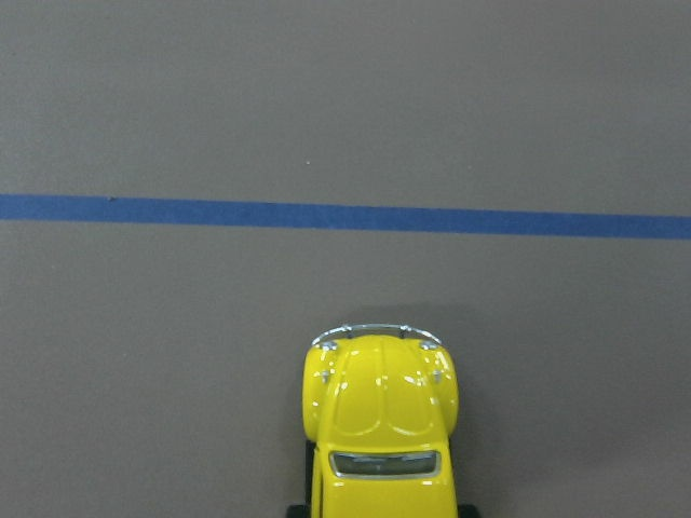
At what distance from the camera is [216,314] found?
6.95 inches

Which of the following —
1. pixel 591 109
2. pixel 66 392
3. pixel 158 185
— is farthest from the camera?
pixel 591 109

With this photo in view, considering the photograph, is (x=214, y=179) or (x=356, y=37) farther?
(x=356, y=37)

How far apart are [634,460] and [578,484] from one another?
0.023 m

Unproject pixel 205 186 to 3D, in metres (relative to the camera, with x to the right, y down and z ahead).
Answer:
(-0.054, -0.029, 0.192)

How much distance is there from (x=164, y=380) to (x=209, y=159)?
85mm

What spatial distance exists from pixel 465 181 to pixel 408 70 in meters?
0.057

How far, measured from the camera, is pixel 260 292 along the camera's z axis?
0.181 meters

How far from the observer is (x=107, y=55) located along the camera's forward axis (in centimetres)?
20.6

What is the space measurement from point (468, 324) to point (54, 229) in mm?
154

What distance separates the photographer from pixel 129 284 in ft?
0.581

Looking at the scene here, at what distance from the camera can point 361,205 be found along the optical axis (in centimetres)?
19.6

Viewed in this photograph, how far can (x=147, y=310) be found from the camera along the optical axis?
6.88 inches

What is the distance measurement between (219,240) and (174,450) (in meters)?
0.074

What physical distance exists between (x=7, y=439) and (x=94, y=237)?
7.1 centimetres

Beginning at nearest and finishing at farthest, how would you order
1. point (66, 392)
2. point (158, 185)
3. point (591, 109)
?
point (66, 392), point (158, 185), point (591, 109)

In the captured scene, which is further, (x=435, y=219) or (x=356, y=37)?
(x=356, y=37)

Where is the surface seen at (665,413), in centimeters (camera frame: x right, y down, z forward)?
(11.6, 5.5, 18.1)

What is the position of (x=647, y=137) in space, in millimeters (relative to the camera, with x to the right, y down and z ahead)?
(133, -54, 220)

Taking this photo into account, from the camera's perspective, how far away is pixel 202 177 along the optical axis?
193mm

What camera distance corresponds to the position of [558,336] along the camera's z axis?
0.187 metres

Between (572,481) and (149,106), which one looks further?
(149,106)

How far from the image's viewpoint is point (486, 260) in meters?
0.194
